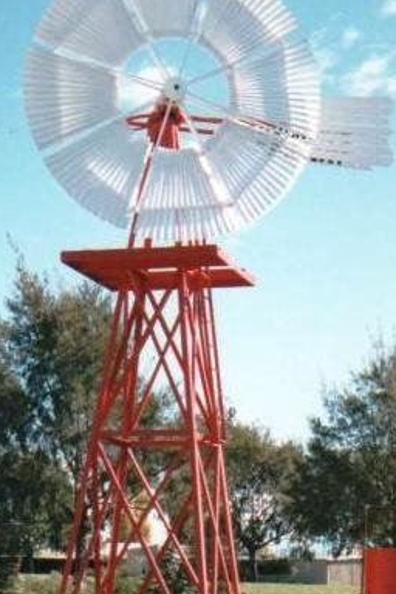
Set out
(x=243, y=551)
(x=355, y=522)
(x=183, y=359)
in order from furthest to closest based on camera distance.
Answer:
(x=243, y=551) > (x=355, y=522) > (x=183, y=359)

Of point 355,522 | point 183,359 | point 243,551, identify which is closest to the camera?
point 183,359

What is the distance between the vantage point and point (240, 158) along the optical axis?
1827 centimetres

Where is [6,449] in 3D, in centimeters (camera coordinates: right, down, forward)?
(-506, 403, 3513)

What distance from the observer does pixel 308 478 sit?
3137 centimetres

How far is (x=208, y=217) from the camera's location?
18.2 meters

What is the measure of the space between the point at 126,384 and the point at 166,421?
57.7ft

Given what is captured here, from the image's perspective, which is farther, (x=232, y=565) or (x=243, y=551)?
(x=243, y=551)

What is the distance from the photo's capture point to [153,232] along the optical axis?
18166 mm

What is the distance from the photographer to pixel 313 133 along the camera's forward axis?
18208mm

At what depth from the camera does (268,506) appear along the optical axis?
70.9 meters

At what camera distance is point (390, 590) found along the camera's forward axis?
17060 millimetres

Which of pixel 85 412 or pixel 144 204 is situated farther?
pixel 85 412

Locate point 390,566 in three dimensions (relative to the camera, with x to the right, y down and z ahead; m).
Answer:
(2.49, 3.49, 17.03)

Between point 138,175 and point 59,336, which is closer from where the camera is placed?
point 138,175

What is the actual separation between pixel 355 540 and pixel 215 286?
47.1 feet

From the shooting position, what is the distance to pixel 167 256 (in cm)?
1760

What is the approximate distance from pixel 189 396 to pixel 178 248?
6.41 feet

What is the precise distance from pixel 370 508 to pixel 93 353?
29.6 feet

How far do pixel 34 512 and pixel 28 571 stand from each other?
374 inches

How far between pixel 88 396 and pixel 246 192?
1769 cm

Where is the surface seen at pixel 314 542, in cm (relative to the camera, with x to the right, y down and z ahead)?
(291, 610, 3286)

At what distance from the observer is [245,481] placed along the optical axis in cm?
6972
